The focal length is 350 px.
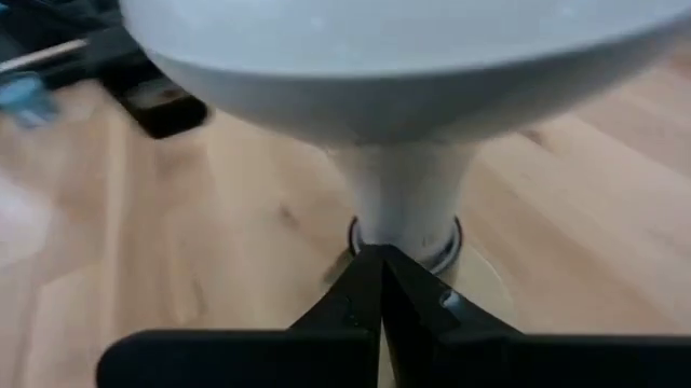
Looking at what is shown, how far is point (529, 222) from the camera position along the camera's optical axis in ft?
0.682

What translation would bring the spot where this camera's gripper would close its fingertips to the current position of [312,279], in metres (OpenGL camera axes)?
(-0.030, -0.030, -0.097)

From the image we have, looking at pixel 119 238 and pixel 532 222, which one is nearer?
pixel 532 222

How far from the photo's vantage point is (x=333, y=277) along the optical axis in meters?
0.205

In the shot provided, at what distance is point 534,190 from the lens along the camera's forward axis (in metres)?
0.223

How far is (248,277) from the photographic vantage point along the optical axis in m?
0.214

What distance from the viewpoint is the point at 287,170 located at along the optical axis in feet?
0.892

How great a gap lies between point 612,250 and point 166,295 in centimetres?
25.8

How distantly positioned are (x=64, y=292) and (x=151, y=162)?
0.124 metres

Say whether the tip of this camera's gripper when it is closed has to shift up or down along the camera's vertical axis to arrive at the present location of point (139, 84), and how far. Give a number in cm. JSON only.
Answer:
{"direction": "up", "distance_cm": 6.4}

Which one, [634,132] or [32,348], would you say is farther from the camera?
[634,132]

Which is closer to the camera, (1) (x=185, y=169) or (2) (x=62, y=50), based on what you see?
(1) (x=185, y=169)

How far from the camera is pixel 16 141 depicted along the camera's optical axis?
1.216 feet

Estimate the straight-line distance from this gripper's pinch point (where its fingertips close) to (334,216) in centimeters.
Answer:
12.8

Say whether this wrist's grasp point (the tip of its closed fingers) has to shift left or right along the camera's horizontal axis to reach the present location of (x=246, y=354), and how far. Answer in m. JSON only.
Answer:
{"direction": "left", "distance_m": 0.021}

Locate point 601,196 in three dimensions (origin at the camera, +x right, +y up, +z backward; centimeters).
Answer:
(15.6, 0.0, -21.2)

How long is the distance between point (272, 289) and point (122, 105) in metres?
0.121

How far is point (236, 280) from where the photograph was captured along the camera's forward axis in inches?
8.39

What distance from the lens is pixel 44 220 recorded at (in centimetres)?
27.8

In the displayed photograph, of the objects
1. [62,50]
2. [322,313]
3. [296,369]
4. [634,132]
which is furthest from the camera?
[62,50]

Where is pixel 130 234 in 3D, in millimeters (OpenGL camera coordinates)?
(-157, -27, -254)

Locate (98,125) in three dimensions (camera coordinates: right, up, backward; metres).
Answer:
(-0.261, 0.075, -0.367)

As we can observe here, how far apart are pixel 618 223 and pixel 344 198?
0.163 m

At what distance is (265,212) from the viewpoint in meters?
0.247

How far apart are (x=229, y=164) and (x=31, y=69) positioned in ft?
1.248

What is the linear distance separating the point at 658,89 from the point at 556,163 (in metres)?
0.119

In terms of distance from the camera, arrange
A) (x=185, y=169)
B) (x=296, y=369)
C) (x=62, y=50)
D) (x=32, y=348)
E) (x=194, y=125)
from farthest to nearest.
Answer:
(x=62, y=50)
(x=185, y=169)
(x=32, y=348)
(x=194, y=125)
(x=296, y=369)
